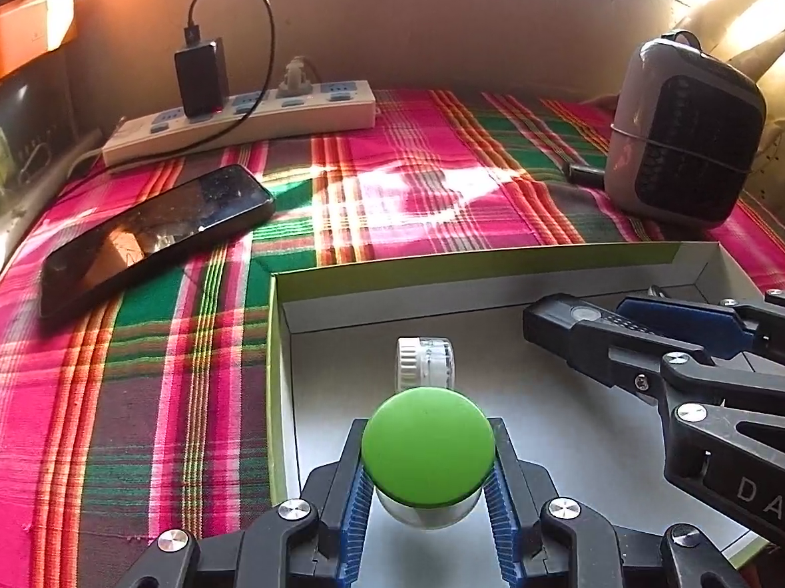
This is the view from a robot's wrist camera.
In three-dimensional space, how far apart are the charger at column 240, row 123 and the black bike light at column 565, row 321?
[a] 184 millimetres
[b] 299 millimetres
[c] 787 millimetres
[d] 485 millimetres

b

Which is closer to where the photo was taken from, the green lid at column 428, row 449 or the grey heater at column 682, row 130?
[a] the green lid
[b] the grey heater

a

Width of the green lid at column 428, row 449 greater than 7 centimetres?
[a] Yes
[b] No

b

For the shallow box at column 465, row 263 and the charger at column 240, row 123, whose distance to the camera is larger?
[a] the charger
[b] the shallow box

a

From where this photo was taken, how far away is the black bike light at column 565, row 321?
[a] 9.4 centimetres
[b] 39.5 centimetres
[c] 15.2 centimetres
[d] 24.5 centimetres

c

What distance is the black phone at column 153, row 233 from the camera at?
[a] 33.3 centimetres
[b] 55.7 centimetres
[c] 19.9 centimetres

c

